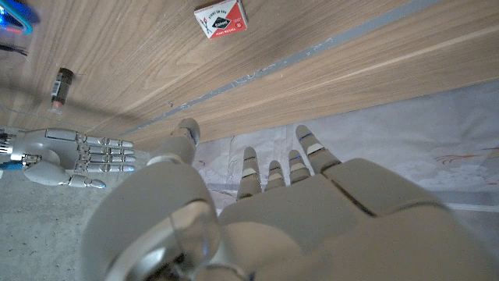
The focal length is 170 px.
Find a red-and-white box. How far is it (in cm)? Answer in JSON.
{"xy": [221, 18], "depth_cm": 20.5}
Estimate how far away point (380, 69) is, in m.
0.31
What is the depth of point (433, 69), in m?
0.31
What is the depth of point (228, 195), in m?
0.63
